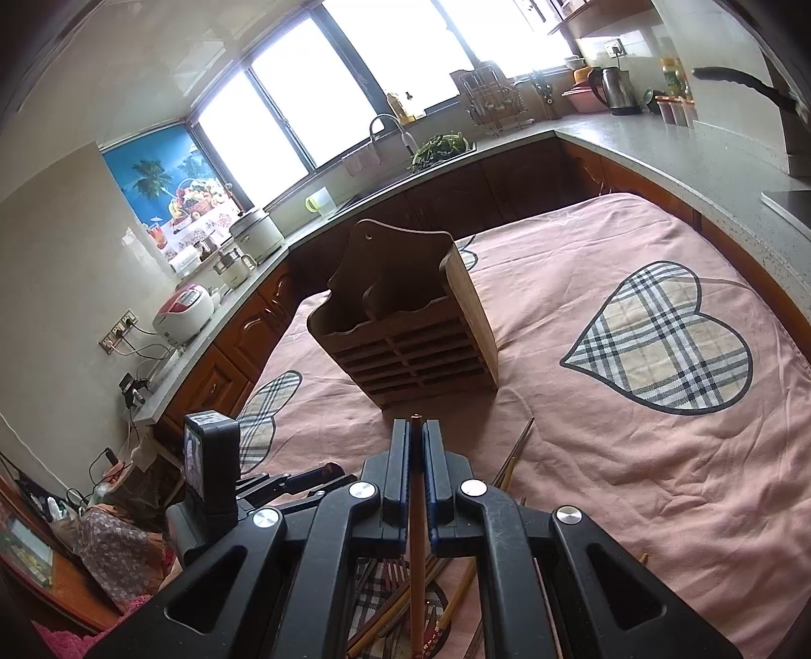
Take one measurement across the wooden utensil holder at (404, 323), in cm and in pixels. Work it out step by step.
Physical size: about 18.1 cm
Edge pixels: (383, 224), (412, 399)
Size in pixels = sqrt((412 - 383)^2 + (399 - 224)^2) = 177 px
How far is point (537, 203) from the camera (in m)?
1.165
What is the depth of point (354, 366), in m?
0.314
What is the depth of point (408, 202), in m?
1.279
